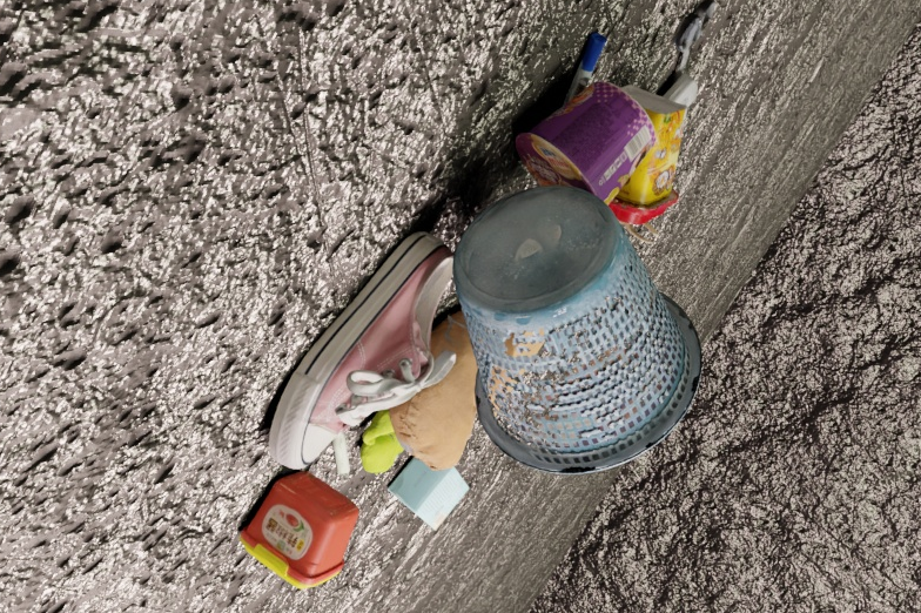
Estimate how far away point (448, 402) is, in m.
1.13
